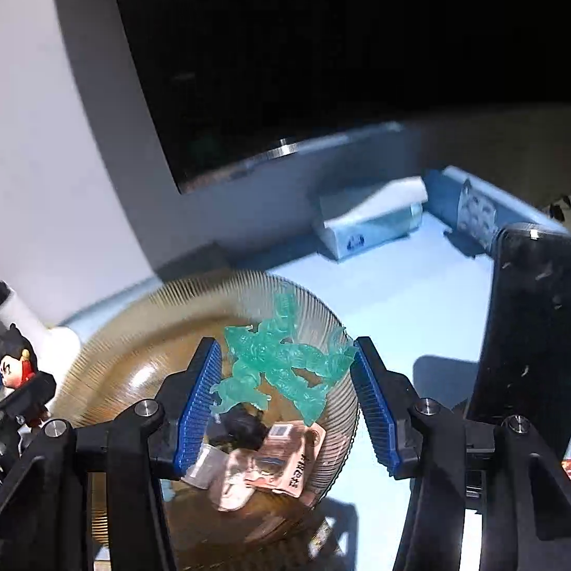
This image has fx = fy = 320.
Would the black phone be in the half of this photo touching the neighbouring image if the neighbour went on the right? yes
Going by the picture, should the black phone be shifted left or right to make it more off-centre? right
